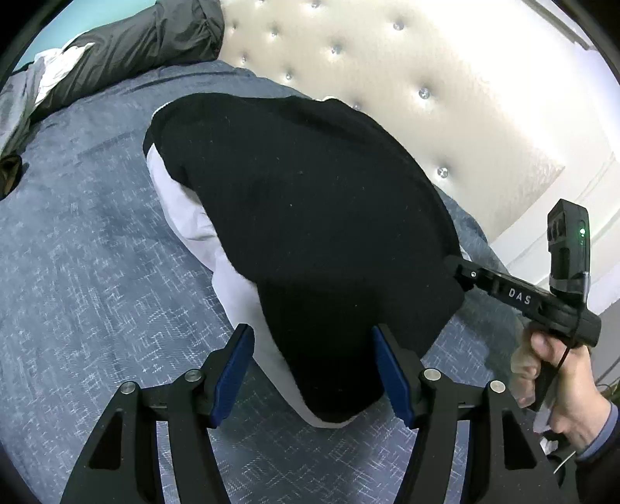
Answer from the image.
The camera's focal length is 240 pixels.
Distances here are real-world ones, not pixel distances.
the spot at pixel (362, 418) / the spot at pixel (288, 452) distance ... 6 cm
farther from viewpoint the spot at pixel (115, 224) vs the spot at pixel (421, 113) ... the spot at pixel (421, 113)
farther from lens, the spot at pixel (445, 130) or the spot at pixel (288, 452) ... the spot at pixel (445, 130)
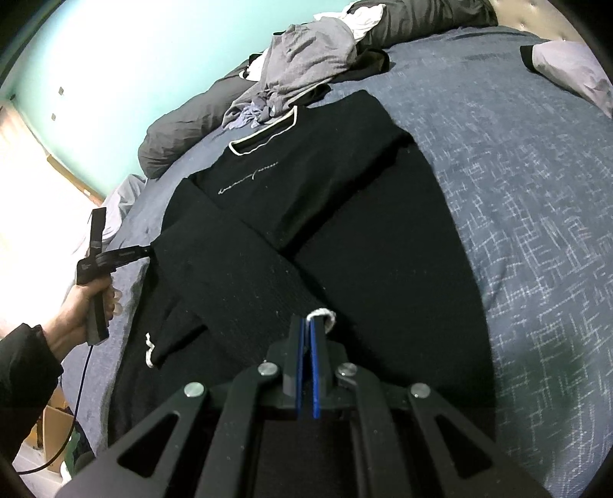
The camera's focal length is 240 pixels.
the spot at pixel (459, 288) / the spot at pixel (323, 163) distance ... 18 cm
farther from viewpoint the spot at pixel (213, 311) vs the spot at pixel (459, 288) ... the spot at pixel (213, 311)
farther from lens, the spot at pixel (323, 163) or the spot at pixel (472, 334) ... the spot at pixel (323, 163)
